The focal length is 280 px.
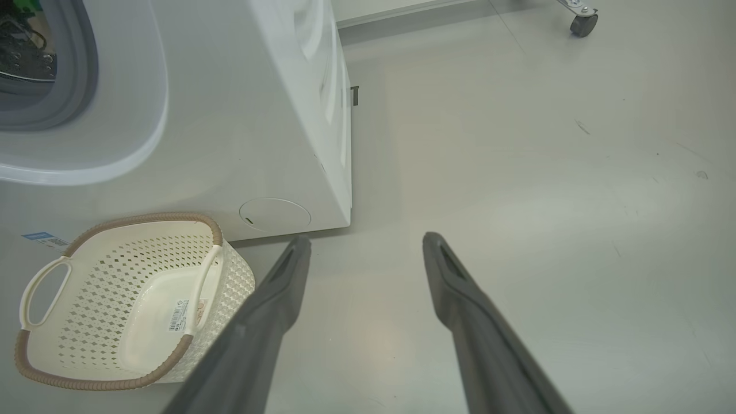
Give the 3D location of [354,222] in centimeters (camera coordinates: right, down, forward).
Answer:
(-2.5, 3.4, 51.8)

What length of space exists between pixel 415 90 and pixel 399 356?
0.573 metres

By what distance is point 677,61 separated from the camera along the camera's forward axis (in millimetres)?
588

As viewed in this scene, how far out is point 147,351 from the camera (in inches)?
17.71

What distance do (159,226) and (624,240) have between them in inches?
28.17

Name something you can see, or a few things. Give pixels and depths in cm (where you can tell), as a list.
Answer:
- round cap (275, 214): 44.8 cm
- washing machine (276, 115): 28.7 cm
- caster wheel (581, 22): 66.8 cm
- small blue label (43, 236)
- grey gasket (80, 69): 25.1 cm
- basket (143, 218): 42.0 cm

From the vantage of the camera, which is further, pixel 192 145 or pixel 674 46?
pixel 674 46

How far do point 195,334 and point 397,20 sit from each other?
897mm

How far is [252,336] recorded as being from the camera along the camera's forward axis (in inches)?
2.55

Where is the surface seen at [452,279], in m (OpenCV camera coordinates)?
(0.024, 0.021, 0.080)

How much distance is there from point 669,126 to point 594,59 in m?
0.232

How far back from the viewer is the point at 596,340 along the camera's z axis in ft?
1.162

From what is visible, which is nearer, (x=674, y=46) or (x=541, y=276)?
(x=541, y=276)

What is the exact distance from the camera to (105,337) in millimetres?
449

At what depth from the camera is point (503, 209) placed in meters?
0.483

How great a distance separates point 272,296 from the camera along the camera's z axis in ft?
0.249

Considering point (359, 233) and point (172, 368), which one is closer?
point (172, 368)

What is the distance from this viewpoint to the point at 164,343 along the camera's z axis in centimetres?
44.8
